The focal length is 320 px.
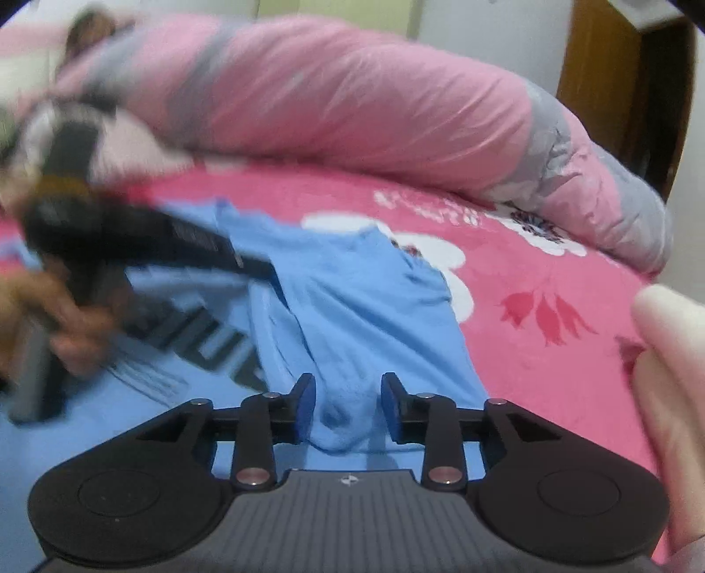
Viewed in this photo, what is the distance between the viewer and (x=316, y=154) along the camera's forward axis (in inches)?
21.90

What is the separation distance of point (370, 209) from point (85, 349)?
0.401 m

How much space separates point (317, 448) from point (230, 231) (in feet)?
0.879

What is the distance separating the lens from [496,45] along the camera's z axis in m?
1.556

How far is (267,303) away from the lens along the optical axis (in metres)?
0.234

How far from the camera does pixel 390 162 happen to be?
53.5 centimetres

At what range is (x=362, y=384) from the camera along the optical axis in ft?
0.583

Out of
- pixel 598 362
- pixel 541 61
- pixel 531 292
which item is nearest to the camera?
pixel 598 362

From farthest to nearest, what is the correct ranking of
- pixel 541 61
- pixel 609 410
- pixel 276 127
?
1. pixel 541 61
2. pixel 276 127
3. pixel 609 410

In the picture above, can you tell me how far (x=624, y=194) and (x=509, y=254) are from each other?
41.2cm

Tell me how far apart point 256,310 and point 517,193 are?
54.9cm

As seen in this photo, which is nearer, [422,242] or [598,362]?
[598,362]

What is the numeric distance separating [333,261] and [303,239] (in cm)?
5.6

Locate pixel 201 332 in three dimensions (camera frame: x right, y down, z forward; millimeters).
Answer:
(-105, 20, 217)

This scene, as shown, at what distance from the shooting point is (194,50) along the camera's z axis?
1.415 ft

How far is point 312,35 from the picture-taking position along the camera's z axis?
42.7 cm

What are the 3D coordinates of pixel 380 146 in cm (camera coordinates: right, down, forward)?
(4.9, -26.6, 51.3)

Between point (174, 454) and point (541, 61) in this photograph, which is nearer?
point (174, 454)

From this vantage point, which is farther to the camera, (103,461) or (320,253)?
(320,253)

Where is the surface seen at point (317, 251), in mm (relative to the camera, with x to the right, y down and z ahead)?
(-33, -54, 335)

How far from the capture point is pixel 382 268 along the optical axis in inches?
12.11

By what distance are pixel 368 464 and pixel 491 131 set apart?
20.73 inches

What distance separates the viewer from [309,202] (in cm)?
45.3
